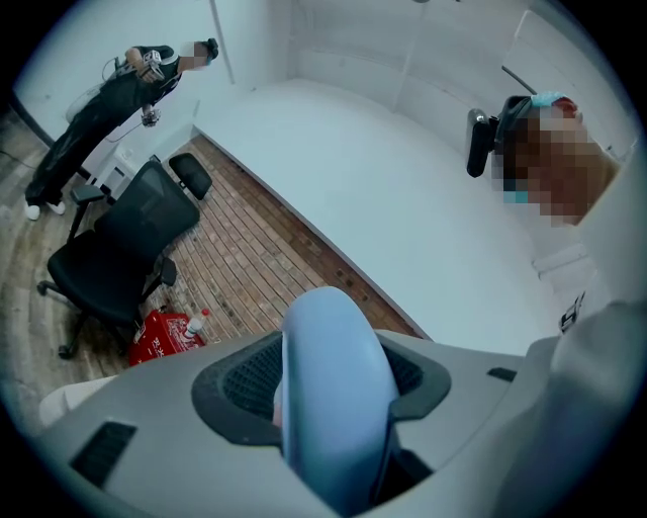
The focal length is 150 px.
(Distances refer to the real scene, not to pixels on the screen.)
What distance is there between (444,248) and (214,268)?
56.18 inches

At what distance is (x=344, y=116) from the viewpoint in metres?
1.191

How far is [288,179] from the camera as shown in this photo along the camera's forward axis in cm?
89.2

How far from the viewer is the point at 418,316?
2.213 feet

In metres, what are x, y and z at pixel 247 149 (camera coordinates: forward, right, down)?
(1.002, -0.612, -0.870)

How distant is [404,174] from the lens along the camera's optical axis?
0.949m

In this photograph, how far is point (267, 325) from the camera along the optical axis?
2.511 feet

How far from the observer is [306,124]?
1117mm

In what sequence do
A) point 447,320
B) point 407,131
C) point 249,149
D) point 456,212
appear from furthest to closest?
point 407,131 → point 249,149 → point 456,212 → point 447,320

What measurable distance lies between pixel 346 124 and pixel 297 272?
1377 mm

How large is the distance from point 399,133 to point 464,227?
107.3 cm

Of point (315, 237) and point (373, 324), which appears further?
point (315, 237)

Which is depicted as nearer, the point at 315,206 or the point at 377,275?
the point at 377,275

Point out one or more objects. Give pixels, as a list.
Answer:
- plate (335,390)

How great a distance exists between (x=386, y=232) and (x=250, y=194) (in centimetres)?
97.7

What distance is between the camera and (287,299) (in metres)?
0.813

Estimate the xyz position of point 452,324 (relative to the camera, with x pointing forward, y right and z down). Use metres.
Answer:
(0.659, 0.715, 0.373)

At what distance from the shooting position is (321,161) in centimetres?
95.2
